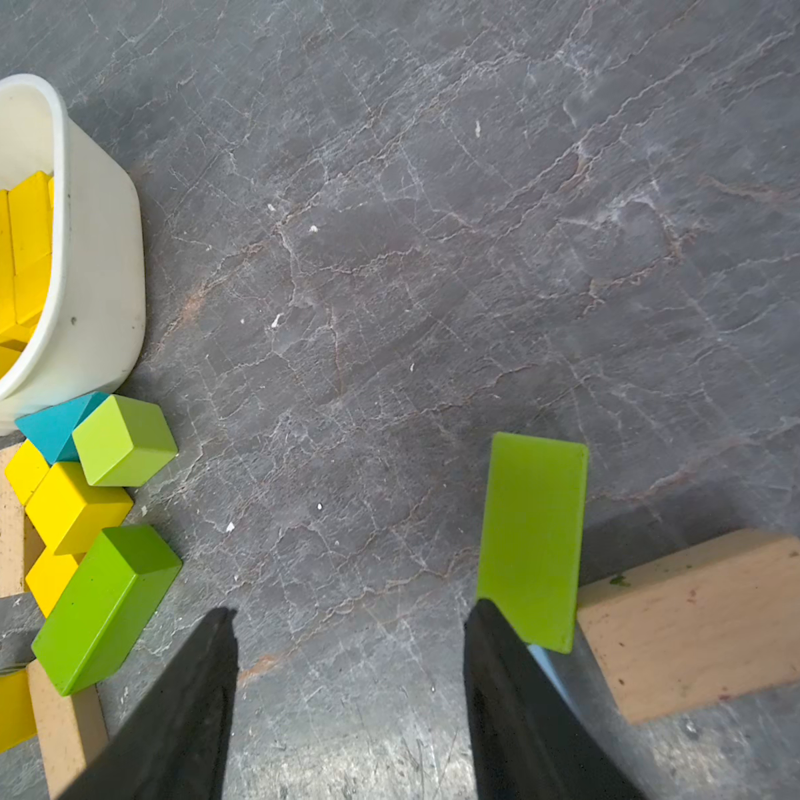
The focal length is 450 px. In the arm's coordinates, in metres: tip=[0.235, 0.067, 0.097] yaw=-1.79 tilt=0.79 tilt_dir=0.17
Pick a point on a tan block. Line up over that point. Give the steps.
Tan block: pixel (713, 623)
Spot straight below the gripper: (429, 582)
Error right in the image ≈ 0.083 m
Error up in the image ≈ -0.002 m
Image right, in the arm's axes = (cos(yaw), sin(yaw)) = (cos(-1.79), sin(-1.79)) = (-0.217, -0.976)
Image up, in the arm's axes = (-sin(yaw), cos(yaw)) = (0.976, -0.217)
Move = error right × image right + error up × image up = 0.083 × (-0.217, -0.976) + (-0.002) × (0.976, -0.217) = (-0.020, -0.081) m
Goal = tip + move = (0.235, 0.067) + (-0.020, -0.081) = (0.215, -0.014) m
Distance to move = √((-0.020)² + (-0.081)²) = 0.083 m
Already lined up (within 0.02 m)? 0.083 ≥ 0.02, so no
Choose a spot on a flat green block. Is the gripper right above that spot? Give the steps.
Flat green block: pixel (533, 541)
Spot straight below the gripper: (429, 582)
Error right in the image ≈ 0.039 m
Error up in the image ≈ 0.017 m
Image right, in the arm's axes = (cos(yaw), sin(yaw)) = (cos(-1.79), sin(-1.79)) = (-0.217, -0.976)
Image up, in the arm's axes = (-sin(yaw), cos(yaw)) = (0.976, -0.217)
Move = error right × image right + error up × image up = 0.039 × (-0.217, -0.976) + 0.017 × (0.976, -0.217) = (0.008, -0.042) m
Goal = tip + move = (0.235, 0.067) + (0.008, -0.042) = (0.243, 0.025) m
Distance to move = √(0.008² + (-0.042)²) = 0.043 m
Lined up (within 0.02 m)? 0.043 ≥ 0.02, so no
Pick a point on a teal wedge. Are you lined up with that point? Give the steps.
Teal wedge: pixel (55, 429)
Spot straight below the gripper: (429, 582)
Error right in the image ≈ -0.178 m
Error up in the image ≈ 0.061 m
Image right, in the arm's axes = (cos(yaw), sin(yaw)) = (cos(-1.79), sin(-1.79)) = (-0.217, -0.976)
Image up, in the arm's axes = (-sin(yaw), cos(yaw)) = (0.976, -0.217)
Move = error right × image right + error up × image up = -0.178 × (-0.217, -0.976) + 0.061 × (0.976, -0.217) = (0.098, 0.160) m
Goal = tip + move = (0.235, 0.067) + (0.098, 0.160) = (0.333, 0.227) m
Distance to move = √(0.098² + 0.160²) = 0.188 m
Lined up (within 0.02 m)? 0.188 ≥ 0.02, so no
